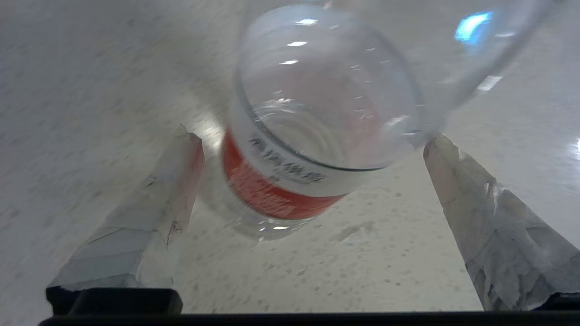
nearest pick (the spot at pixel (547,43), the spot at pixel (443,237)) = The spot at pixel (443,237).
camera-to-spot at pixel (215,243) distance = 6.3 inches.
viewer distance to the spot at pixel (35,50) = 6.8 inches.
